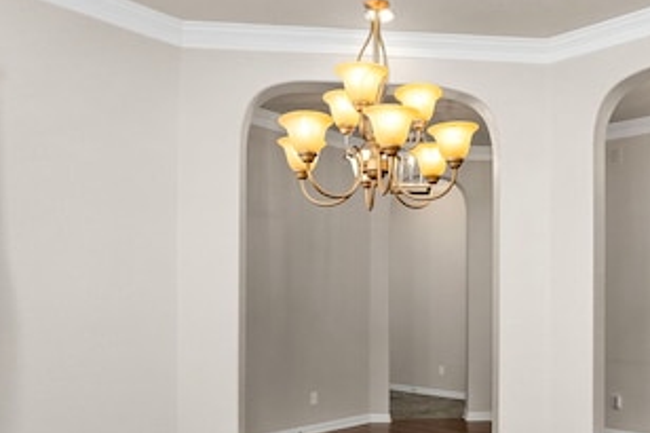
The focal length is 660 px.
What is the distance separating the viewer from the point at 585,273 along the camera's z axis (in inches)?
151

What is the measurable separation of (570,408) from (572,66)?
2.10m

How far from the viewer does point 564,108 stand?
402 cm

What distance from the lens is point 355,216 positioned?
21.9ft

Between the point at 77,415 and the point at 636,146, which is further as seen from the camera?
the point at 636,146

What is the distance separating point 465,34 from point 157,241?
2194mm

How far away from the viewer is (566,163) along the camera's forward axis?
3.99 m

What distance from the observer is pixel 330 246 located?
253 inches

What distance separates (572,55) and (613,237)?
2432 mm

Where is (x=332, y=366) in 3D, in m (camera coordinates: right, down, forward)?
(0.09, 1.45, 6.33)

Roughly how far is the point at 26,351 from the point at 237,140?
5.30 ft

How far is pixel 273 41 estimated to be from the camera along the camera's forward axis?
4.16 m

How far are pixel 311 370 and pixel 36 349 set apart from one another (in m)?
3.06

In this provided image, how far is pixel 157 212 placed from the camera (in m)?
4.03

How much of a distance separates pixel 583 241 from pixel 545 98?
936 millimetres

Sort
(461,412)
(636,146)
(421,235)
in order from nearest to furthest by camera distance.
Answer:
(636,146) < (461,412) < (421,235)

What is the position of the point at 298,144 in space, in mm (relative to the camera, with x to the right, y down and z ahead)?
(-87, -268, 2645)

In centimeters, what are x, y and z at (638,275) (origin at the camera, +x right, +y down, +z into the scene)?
(280, 52, 556)

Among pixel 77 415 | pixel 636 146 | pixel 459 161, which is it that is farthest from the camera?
pixel 636 146

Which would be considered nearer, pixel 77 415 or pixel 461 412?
pixel 77 415

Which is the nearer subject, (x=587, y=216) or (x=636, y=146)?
(x=587, y=216)

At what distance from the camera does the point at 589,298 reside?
12.5ft

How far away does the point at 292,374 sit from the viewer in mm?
5999
